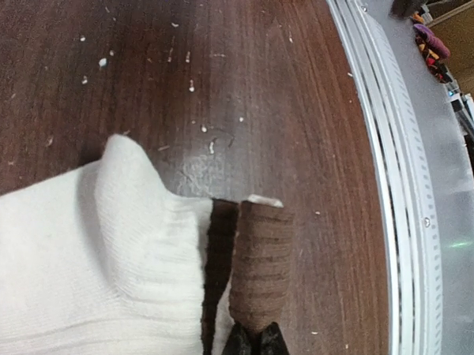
1. Say right or left: where are the gripper jaws relative to the white ribbed sock at x=99, y=252 in the photo?
Right
2. To get to the brown sock at x=264, y=238, must the white ribbed sock at x=99, y=252 move right or left in the picture?
Right
